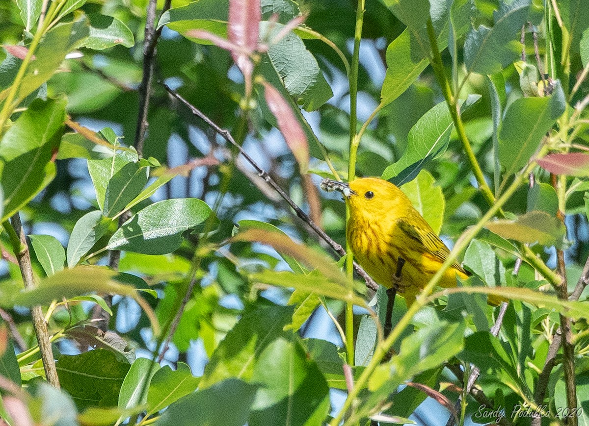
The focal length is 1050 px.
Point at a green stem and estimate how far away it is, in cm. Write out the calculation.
Location: (457, 116)
Endpoints: (427, 23), (501, 215)
Span in pixels = sqrt((501 - 427)**2 + (215 - 23)**2) = 206 px
Real span ~ 11.7 cm
Distance from the camera = focal length * real span / span in pixels = 1050 * 11.7 / 206 = 59.6 cm
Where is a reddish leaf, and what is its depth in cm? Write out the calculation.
Location: (288, 126)
Endpoints: (264, 81), (307, 168)
Span in pixels = sqrt((307 - 264)**2 + (168 - 81)**2) = 97 px
Real span ~ 4.3 cm
Distance from the camera = focal length * real span / span in pixels = 1050 * 4.3 / 97 = 46.5 cm
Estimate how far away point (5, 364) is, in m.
0.577
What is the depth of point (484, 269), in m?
0.760
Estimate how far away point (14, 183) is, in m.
0.509
